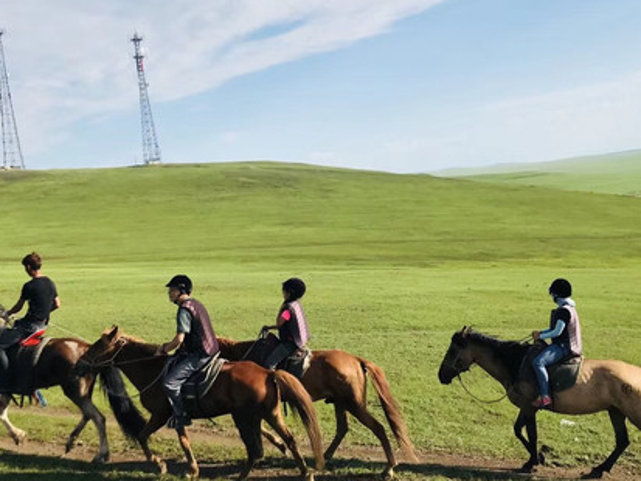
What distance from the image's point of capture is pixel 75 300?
91.6ft

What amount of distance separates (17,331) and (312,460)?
6393 millimetres

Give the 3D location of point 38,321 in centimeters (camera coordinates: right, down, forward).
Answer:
(-573, 166, 1206)

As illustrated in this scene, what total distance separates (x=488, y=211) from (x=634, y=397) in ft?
236

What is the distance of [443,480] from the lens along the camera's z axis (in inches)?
445

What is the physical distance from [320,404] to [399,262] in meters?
32.8

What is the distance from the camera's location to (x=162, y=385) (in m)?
11.1

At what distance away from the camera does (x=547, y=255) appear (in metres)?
51.8

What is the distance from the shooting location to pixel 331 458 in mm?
12282

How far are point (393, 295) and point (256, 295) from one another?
21.3 feet

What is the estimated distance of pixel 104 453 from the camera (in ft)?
37.9

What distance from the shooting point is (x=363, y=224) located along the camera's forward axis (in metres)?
72.0

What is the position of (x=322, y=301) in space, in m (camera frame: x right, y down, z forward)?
(0.03, 2.73, 27.64)

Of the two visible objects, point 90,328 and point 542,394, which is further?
point 90,328

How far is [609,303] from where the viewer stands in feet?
91.0

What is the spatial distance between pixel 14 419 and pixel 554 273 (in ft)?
112

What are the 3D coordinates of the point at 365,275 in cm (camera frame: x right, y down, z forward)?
(269, 210, 3761)

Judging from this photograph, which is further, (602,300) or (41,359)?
(602,300)

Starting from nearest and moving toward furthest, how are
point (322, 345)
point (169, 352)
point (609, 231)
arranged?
1. point (169, 352)
2. point (322, 345)
3. point (609, 231)

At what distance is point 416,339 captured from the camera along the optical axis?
21592mm

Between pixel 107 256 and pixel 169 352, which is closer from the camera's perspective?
pixel 169 352

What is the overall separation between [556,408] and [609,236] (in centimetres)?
5590

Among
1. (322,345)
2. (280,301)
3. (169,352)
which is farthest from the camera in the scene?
(280,301)
